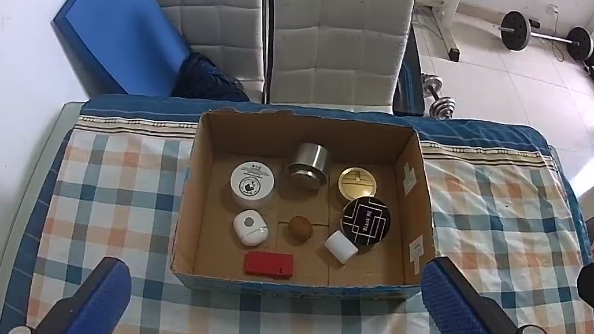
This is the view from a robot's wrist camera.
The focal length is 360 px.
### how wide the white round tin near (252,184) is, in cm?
6.7 centimetres

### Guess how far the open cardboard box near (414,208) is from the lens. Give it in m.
0.502 metres

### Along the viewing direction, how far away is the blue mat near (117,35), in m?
0.781 metres

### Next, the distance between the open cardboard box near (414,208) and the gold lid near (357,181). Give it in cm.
10.4 centimetres

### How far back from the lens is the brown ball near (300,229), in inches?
20.7 inches

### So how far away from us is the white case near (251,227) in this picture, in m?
0.519 metres

